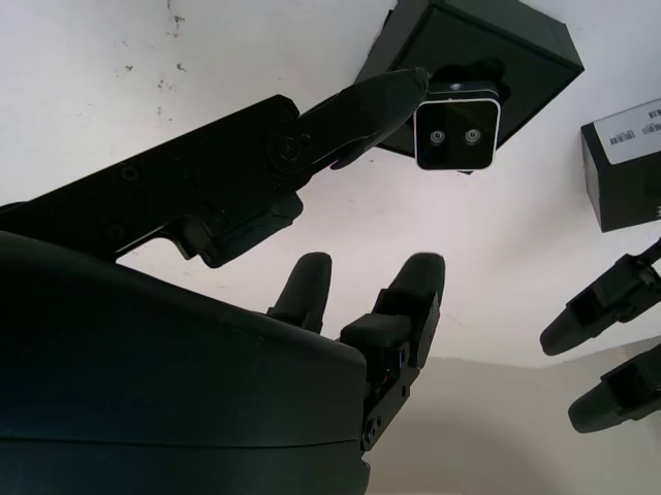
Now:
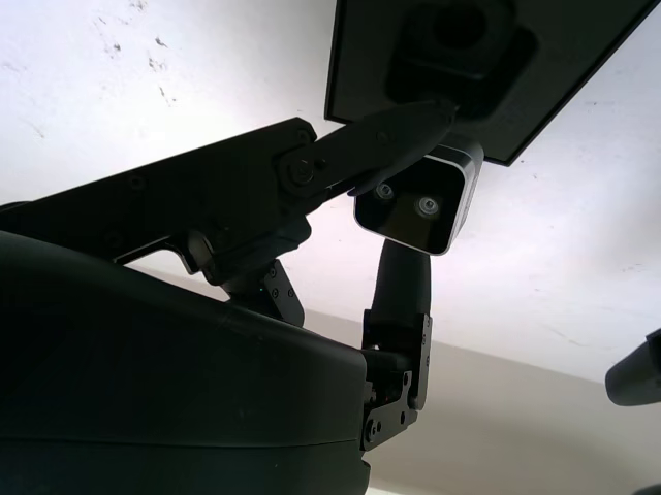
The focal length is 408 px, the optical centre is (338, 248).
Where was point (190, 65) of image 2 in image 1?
[203, 89]
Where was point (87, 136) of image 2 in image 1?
[36, 154]
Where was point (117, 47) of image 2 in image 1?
[128, 68]
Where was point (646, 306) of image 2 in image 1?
[518, 286]
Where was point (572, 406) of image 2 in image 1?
[461, 386]
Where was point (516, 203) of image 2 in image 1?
[446, 207]
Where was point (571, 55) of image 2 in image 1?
[527, 100]
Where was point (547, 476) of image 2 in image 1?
[452, 448]
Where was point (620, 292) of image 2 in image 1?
[504, 275]
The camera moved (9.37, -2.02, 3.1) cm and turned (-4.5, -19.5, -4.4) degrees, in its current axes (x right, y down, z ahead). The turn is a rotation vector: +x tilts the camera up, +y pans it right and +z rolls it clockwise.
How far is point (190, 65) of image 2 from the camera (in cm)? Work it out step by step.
Same point in image 1: (203, 89)
Lens distortion: small
With the camera's turn undone = (203, 89) rotated by (4.5, 19.5, 4.4) degrees = (358, 55)
Disparity in x = 358 − 190 = 168 px
Pixels from centre = 358 − 338 = 20 px
Depth = (focal length × move right − pixels from centre × move ahead) ÷ disparity = (408 × 9.37 − 20 × 3.1) ÷ 168 = (3822.96 − 62) ÷ 168 = 3760.96 ÷ 168 = 22.4 cm
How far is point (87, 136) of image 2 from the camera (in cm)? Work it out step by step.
Same point in image 1: (36, 154)
Lens distortion: small
With the camera's turn undone = (36, 154) rotated by (4.5, 19.5, 4.4) degrees = (217, 122)
Disparity in x = 217 − 87 = 130 px
Pixels from centre = 217 − 338 = -121 px
Depth = (focal length × move right − pixels from centre × move ahead) ÷ disparity = (408 × 9.37 − (-121) × 3.1) ÷ 130 = (3822.96 − (-375.1)) ÷ 130 = 4198.06 ÷ 130 = 32.3 cm
